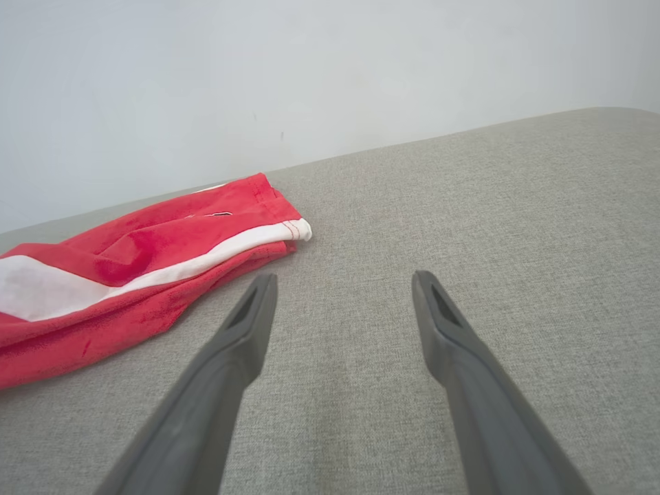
how far away is pixel column 405, row 188 from the camera in this shot
Tell me briefly.
Answer: Around 0.299 meters.
Estimate the distance between the camera and pixel column 522, row 297. Tell me briefly.
Answer: Maybe 0.176 meters.
How far away from the viewer does pixel column 443, row 94 sit? Tell me briefly.
Answer: 0.531 meters or so.
From this vantage point, how far off is pixel column 293, row 182? Answer in a sentence.
Answer: The depth is 0.375 meters.
Pixel column 553, row 398 is how far from the camera? Answer in a sentence.
Answer: Pixel column 553, row 398 sits about 0.133 meters away.
In this photo, does pixel column 387, row 104 lie less than 0.9 meters from the point the shot was taken from? (yes/no)
Answer: Yes.
depth from camera for pixel column 390, row 81
Answer in a sentence.
Answer: The depth is 0.527 meters.
Can you measure pixel column 405, row 188 to pixel column 390, row 81? Tell me briefly.
Answer: approx 0.307 meters
